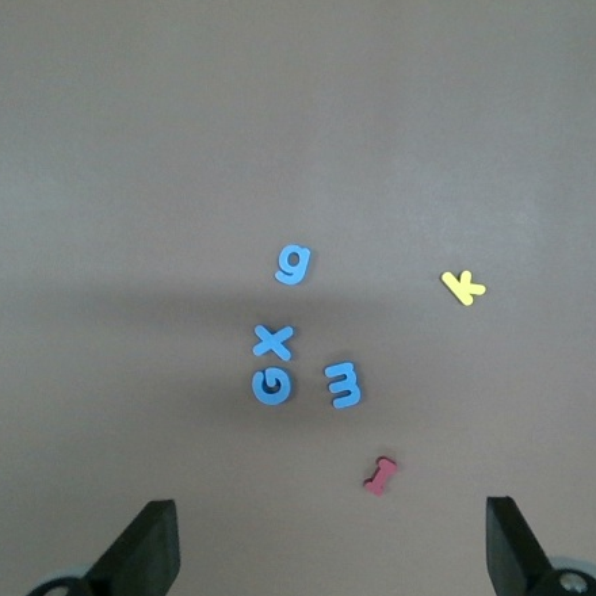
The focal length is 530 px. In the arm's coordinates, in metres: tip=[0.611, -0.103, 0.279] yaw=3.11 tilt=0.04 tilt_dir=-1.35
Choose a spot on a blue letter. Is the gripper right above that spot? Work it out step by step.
Blue letter: at (290, 272)
Going straight down, the gripper lands at: (354, 359)
Offset right in the image ≈ -0.050 m
Offset up in the image ≈ 0.072 m
Image right, in the arm's axes = (cos(yaw), sin(yaw)) = (cos(3.11), sin(3.11)) = (-1.000, 0.032)
Image up, in the arm's axes = (-sin(yaw), cos(yaw)) = (-0.032, -1.000)
Move = offset right × image right + offset up × image up = -0.050 × (-1.000, 0.032) + 0.072 × (-0.032, -1.000) = (0.048, -0.074) m
Goal = tip + move = (0.611, -0.103) + (0.048, -0.074) = (0.659, -0.177) m
Length of the move = √(0.048² + (-0.074)²) = 0.088 m
Lined up (within 0.02 m)? 0.088 ≥ 0.02, so no
